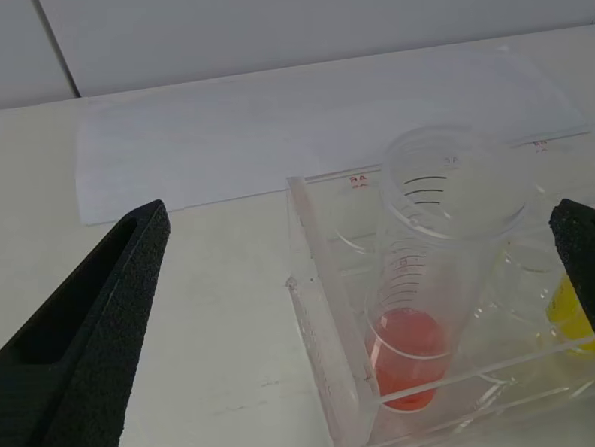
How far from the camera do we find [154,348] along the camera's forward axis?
211mm

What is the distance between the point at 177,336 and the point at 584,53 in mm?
347

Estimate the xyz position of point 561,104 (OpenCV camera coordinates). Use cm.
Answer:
(17.3, -7.8, 30.8)

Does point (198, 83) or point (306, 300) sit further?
point (198, 83)

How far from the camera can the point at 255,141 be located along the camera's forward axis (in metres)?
0.29

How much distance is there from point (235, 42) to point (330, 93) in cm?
7.2

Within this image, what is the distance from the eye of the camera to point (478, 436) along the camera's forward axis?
0.601ft

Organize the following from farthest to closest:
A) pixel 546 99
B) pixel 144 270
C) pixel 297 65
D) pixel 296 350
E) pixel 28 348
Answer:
pixel 297 65 → pixel 546 99 → pixel 296 350 → pixel 144 270 → pixel 28 348

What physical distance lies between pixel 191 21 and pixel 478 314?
9.50 inches

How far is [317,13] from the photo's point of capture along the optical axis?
12.66 inches

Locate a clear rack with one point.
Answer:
(329, 339)

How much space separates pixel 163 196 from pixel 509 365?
18.8cm

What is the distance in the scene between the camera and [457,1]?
0.34 metres

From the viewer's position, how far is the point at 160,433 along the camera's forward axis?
189mm

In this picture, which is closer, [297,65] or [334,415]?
[334,415]

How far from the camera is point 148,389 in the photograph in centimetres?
20.0

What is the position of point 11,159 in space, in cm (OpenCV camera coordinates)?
(-16.4, -3.6, 28.7)

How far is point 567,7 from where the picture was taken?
364mm
